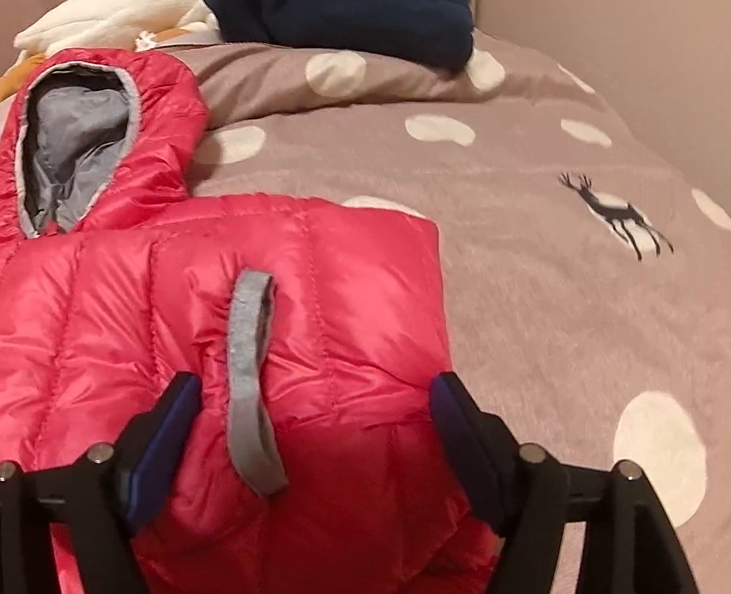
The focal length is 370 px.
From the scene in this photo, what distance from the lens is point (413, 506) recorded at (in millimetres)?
84

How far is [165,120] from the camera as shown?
21.3cm

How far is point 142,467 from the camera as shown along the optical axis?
0.065 metres

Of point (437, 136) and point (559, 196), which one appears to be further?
point (437, 136)

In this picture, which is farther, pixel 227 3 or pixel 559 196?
pixel 227 3

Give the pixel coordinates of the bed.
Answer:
(530, 311)

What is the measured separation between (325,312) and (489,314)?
0.292 ft

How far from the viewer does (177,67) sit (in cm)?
23.2

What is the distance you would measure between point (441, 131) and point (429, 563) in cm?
32.1

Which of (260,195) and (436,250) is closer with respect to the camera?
(436,250)

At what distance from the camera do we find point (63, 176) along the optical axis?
0.212 m

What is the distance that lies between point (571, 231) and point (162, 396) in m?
0.239

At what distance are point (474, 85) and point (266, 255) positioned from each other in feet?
1.205

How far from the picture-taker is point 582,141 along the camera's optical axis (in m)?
0.319

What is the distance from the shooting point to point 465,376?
0.480 feet

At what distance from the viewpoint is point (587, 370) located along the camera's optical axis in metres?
0.147

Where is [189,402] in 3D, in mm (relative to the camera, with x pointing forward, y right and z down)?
(93, -49, 30)

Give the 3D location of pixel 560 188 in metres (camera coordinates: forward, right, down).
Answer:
(0.248, 0.151, -0.080)
